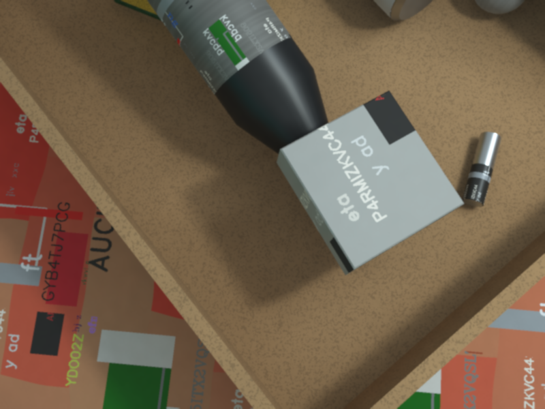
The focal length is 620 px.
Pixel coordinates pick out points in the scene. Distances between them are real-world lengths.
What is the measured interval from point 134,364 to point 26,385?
7.0 centimetres

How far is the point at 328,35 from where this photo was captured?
45.3 cm

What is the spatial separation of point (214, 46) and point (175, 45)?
9.8 centimetres

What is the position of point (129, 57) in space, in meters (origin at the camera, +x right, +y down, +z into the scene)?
(-0.103, -0.106, 0.449)

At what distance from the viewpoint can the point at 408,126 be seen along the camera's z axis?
35.8cm

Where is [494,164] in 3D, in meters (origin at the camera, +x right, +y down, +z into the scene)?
(0.149, -0.027, 0.418)

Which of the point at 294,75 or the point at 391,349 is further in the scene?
the point at 391,349

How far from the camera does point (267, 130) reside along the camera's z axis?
1.234 feet

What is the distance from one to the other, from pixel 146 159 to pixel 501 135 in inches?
9.78

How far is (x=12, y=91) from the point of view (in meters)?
0.366

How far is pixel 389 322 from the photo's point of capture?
0.403 meters

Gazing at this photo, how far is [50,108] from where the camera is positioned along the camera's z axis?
1.444 ft

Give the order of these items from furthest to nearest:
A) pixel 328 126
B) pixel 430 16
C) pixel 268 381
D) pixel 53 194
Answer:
pixel 430 16
pixel 53 194
pixel 268 381
pixel 328 126

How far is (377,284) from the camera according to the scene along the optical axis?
40.9 cm

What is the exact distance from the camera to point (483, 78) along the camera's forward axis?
44.4 cm

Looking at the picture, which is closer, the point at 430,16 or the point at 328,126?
the point at 328,126

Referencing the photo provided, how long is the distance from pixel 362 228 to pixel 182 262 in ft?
0.436
